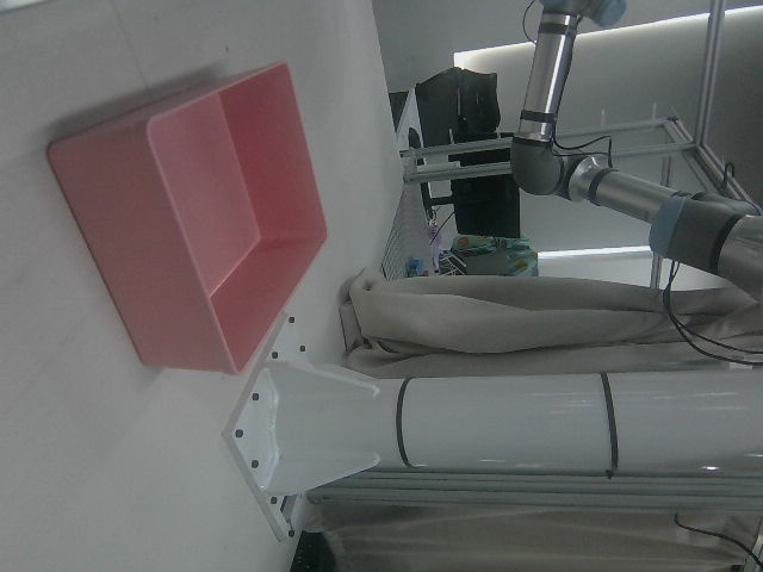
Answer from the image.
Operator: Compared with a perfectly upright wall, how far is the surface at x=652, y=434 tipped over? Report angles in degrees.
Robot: 3
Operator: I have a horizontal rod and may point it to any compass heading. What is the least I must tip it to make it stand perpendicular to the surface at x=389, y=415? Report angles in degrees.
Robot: 2
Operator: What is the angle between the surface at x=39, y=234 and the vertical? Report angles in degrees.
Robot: 90
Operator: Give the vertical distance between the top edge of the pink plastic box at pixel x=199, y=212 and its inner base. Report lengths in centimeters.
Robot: 10
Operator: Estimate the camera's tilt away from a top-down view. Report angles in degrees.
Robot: 76
